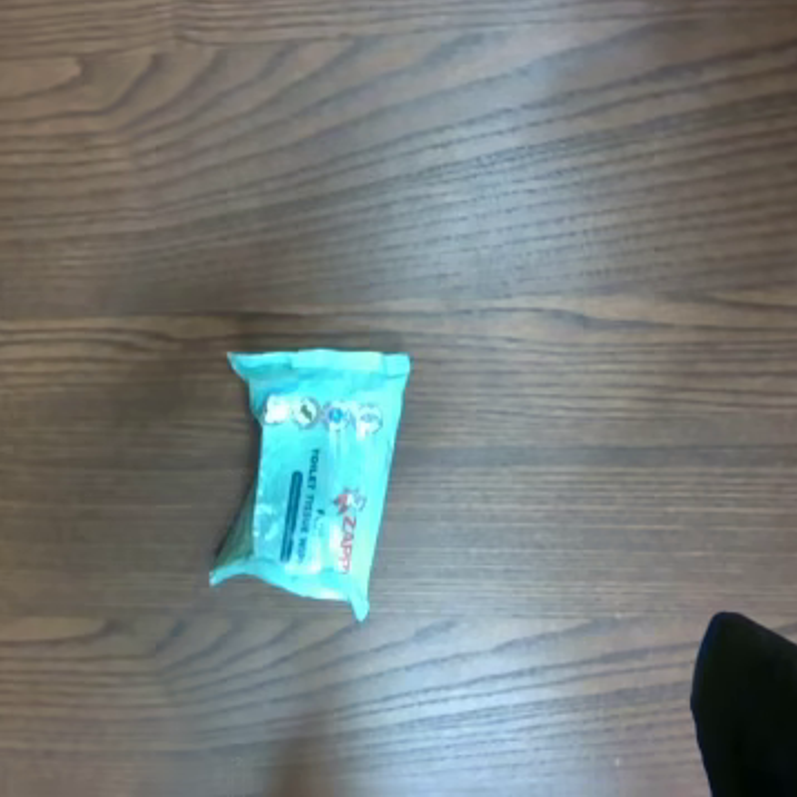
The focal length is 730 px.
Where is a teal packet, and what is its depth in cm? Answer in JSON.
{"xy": [326, 395], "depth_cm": 34.2}
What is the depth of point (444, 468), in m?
0.358
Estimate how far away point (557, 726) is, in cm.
37.8
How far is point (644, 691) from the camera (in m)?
0.370
